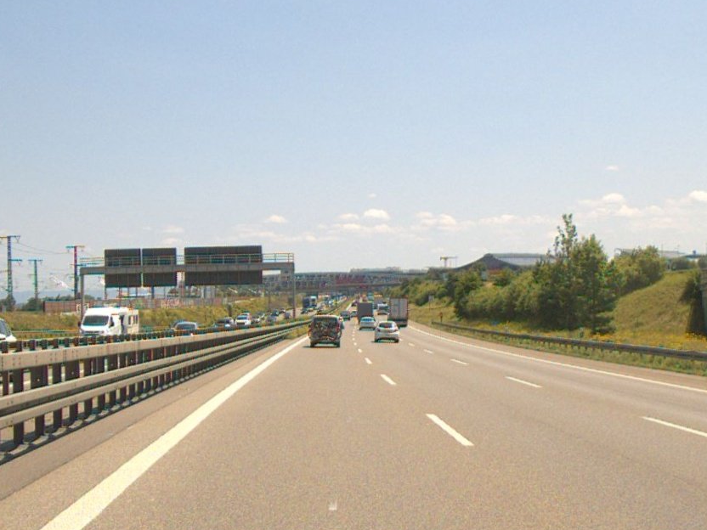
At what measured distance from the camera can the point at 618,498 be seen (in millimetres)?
12043

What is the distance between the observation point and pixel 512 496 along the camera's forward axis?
1213cm

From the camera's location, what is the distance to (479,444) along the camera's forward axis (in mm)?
17486

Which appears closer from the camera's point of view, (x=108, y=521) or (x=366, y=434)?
(x=108, y=521)

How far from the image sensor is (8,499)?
37.9 ft

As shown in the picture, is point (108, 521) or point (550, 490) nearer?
point (108, 521)

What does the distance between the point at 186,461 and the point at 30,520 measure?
450 centimetres

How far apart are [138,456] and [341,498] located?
13.7 ft

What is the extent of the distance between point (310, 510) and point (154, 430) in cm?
805

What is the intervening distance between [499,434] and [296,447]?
11.2ft

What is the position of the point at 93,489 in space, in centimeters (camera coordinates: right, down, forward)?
(-233, 193, 1222)

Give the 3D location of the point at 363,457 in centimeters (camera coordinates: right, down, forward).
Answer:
(12, 211, 1572)

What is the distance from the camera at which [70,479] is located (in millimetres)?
13043

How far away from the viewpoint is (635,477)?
1375cm

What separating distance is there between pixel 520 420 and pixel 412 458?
6307mm

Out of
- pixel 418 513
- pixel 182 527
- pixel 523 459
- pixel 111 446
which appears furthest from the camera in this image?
pixel 111 446

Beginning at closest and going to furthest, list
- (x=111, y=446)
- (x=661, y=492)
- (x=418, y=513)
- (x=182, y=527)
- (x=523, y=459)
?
(x=182, y=527)
(x=418, y=513)
(x=661, y=492)
(x=523, y=459)
(x=111, y=446)

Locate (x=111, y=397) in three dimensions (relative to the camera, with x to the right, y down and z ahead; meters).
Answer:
(-4.38, 2.29, 24.70)

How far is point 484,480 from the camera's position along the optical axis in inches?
528

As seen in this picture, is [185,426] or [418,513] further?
[185,426]

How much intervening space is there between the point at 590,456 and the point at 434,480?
3295 millimetres

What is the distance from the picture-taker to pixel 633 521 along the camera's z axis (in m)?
10.7

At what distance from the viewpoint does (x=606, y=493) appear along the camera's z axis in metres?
12.5
